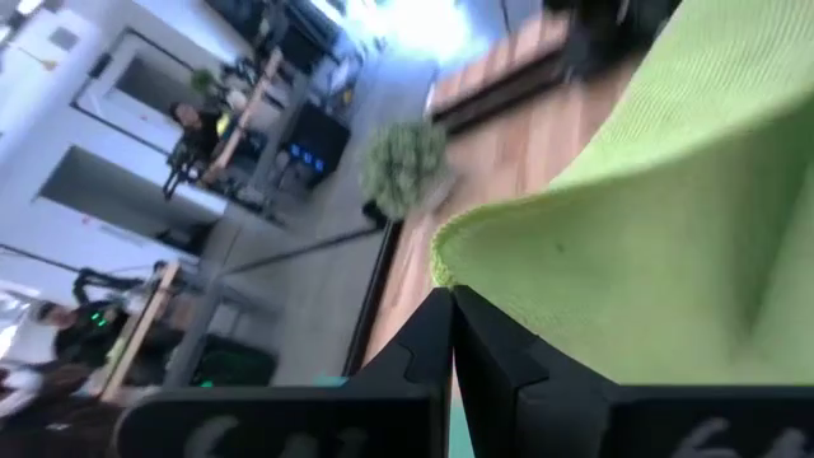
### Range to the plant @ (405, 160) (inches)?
That's 21.6 inches.

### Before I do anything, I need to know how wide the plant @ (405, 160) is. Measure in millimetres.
My estimate is 134 millimetres.

